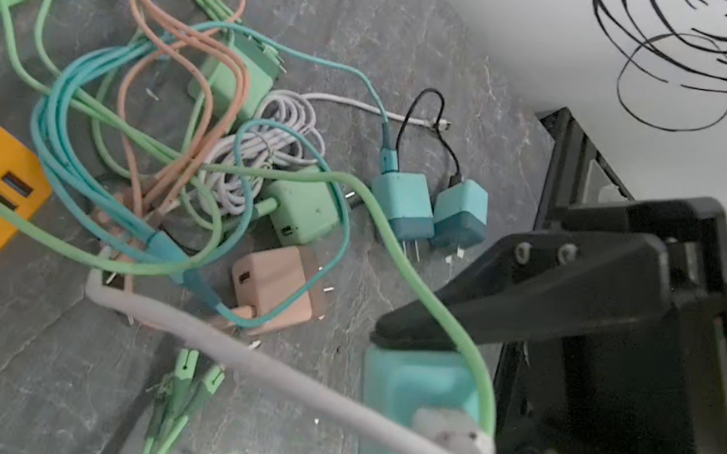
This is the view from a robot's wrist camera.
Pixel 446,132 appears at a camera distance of 50.5 cm.
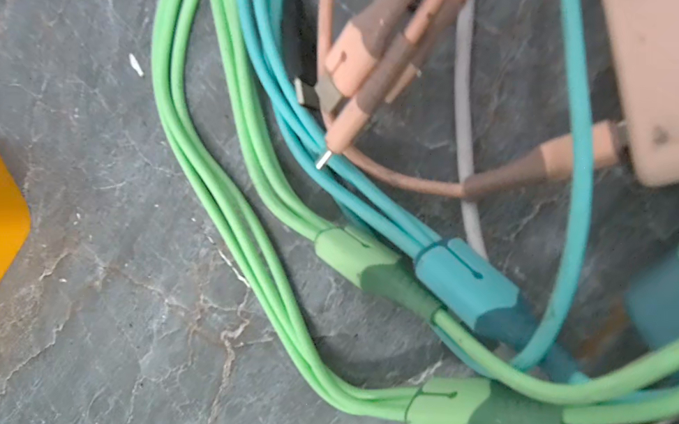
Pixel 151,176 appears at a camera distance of 19.0 cm.
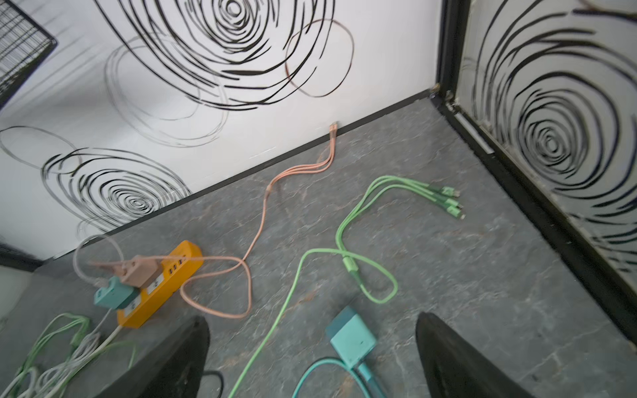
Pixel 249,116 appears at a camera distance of 44.8 cm.
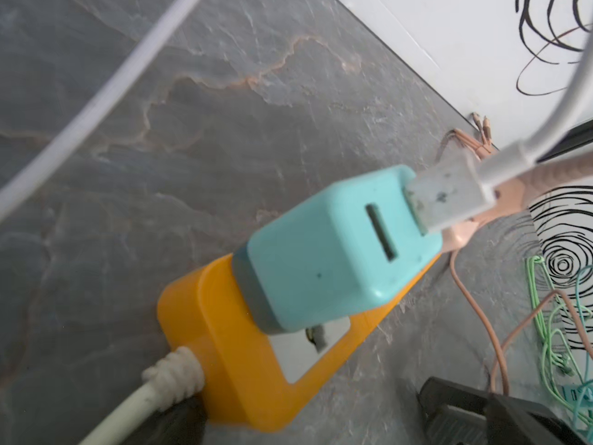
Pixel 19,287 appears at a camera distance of 9.0 cm.
